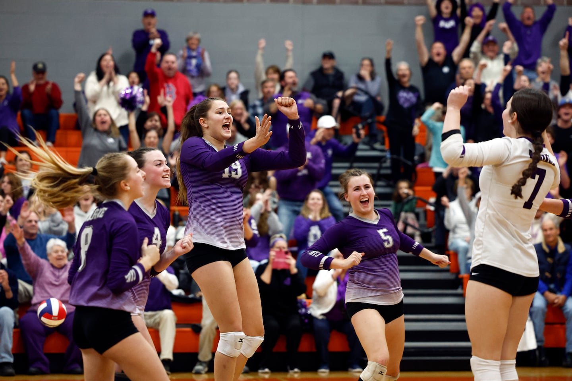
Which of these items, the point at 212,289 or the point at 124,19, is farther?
the point at 124,19

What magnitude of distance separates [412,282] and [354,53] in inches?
249

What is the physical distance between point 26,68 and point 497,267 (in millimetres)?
11856

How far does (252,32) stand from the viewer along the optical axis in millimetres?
14234

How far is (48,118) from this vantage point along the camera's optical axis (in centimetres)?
1177

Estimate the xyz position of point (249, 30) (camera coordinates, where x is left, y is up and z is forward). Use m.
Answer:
(0.74, 3.26, 14.23)

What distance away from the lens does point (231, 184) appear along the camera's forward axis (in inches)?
183

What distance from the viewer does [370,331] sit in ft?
15.3

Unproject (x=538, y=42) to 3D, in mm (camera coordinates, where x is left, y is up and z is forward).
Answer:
(-4847, 2850, 13398)

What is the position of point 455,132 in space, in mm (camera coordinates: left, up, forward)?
(-926, 318, 3797)

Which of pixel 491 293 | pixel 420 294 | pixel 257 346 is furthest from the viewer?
pixel 420 294

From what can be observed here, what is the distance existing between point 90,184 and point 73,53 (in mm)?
10692

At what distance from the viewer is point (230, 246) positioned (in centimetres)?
454

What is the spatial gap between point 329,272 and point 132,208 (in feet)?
14.4

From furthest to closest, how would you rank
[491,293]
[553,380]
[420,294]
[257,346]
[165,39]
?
[165,39] > [420,294] > [553,380] > [257,346] > [491,293]

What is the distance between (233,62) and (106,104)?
348 centimetres

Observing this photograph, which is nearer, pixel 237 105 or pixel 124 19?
pixel 237 105

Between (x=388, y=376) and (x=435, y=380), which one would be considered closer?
(x=388, y=376)

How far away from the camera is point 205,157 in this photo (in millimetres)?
4402

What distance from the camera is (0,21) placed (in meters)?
13.5

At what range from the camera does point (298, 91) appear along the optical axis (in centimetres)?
1365

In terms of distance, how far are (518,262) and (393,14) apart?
449 inches

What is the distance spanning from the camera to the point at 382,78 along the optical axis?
47.1 feet
